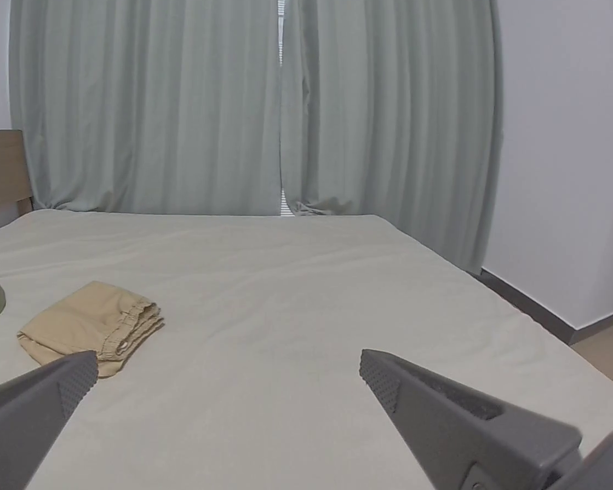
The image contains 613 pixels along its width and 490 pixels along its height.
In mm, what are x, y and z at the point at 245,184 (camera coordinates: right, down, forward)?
(-309, -314, 1426)

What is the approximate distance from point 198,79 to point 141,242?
0.840 meters

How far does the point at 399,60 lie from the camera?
4.360 ft

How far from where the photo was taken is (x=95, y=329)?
1.378ft

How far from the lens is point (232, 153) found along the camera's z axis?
1.342m

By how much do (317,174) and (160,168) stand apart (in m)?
0.818

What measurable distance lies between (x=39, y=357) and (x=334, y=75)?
5.014 ft

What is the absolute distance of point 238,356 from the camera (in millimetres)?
499

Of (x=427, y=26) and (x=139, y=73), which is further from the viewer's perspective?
(x=427, y=26)

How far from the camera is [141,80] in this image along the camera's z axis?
1.092m

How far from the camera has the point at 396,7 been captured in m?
1.214

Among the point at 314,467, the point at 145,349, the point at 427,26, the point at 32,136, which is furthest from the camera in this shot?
the point at 427,26

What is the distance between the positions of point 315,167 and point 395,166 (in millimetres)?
464

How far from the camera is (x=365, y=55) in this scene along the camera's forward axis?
1.269m

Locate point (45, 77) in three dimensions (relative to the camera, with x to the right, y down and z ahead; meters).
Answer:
(-1.297, -0.861, 0.886)

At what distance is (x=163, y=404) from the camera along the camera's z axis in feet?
1.208

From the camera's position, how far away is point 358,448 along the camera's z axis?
1.188 ft

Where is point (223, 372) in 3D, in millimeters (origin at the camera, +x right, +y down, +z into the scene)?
(-133, 222, 456)

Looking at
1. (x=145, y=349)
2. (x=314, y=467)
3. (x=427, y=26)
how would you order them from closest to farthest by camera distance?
(x=314, y=467) → (x=145, y=349) → (x=427, y=26)

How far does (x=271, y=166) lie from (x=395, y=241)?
69.5 cm

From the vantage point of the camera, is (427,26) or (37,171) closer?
(37,171)

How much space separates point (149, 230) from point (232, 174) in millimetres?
531

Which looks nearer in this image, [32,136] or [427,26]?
[32,136]
